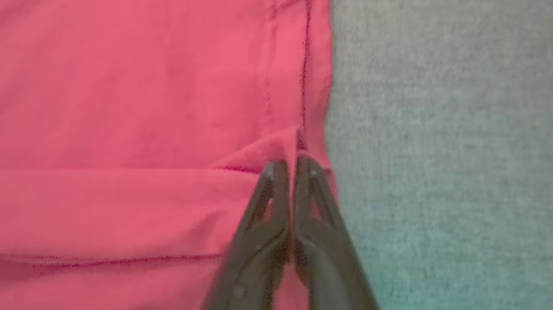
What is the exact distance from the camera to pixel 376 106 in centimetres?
14.0

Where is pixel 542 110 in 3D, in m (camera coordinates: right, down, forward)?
(0.094, -0.015, 0.135)

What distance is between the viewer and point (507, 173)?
5.04 inches

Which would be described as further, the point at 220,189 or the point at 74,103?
the point at 74,103

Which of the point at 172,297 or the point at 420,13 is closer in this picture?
the point at 172,297

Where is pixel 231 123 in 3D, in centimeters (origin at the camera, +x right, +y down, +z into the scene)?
(-1.6, -1.1, 13.7)

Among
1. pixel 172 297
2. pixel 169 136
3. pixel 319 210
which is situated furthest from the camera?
pixel 169 136

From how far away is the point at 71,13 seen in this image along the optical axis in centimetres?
16.7

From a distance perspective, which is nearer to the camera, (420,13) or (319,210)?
(319,210)

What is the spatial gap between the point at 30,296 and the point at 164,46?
0.097 meters

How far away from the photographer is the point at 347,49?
5.94 inches

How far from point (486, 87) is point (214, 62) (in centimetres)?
10.1

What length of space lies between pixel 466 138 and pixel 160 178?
10.2 cm

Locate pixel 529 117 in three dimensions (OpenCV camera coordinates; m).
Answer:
(0.088, -0.013, 0.134)

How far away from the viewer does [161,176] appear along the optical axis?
124mm

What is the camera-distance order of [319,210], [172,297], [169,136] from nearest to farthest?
[319,210] < [172,297] < [169,136]

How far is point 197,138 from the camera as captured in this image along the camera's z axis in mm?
136

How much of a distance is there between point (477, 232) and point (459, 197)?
0.039 ft

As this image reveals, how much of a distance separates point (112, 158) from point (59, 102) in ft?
0.115

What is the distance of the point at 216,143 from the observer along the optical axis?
0.134m

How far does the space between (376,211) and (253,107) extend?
54mm

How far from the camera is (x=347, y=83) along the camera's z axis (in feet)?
0.475

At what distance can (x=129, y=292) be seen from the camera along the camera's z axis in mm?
116
